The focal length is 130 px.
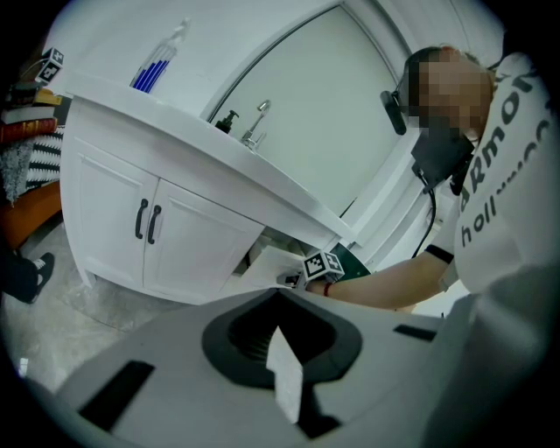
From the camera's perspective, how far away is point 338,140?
0.960 m

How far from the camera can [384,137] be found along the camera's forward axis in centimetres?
106.7

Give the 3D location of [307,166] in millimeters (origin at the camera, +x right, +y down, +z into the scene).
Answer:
(227, -464, 1017)

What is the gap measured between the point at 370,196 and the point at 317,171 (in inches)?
29.16

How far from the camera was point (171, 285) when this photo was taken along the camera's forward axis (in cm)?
37.3

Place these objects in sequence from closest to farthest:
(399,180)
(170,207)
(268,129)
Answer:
1. (170,207)
2. (268,129)
3. (399,180)

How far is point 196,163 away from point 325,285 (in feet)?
1.312

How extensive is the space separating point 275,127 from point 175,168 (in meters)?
0.795

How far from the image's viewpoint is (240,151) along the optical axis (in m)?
0.221

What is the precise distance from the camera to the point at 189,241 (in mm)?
318

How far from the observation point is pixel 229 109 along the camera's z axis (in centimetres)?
62.8

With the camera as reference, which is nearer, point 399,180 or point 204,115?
point 204,115

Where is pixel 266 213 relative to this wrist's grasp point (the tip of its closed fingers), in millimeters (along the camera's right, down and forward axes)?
(-44, -81, 243)

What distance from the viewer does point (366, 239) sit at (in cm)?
195.8

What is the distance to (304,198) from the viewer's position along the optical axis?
1.068 feet

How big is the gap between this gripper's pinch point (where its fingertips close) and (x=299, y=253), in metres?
0.470

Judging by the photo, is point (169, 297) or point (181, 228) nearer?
point (181, 228)

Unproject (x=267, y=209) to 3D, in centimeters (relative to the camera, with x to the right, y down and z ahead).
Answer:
(-3.3, -3.7, 34.8)

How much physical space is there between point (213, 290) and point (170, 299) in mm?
209

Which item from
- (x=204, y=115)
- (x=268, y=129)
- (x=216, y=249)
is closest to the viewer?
(x=216, y=249)

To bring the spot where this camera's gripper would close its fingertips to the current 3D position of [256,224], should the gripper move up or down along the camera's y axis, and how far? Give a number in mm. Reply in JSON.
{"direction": "up", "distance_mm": 50}

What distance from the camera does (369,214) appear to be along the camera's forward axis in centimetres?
134.2

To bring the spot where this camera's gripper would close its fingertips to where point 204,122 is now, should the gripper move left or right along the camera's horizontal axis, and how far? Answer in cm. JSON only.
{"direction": "left", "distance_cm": 13.6}

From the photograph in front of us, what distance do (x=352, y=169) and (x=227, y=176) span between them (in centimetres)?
130.5

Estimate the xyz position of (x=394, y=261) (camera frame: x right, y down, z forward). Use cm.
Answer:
(280.2, 93.0, 257.5)

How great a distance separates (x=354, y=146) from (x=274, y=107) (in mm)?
811

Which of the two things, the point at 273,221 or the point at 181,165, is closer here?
the point at 181,165
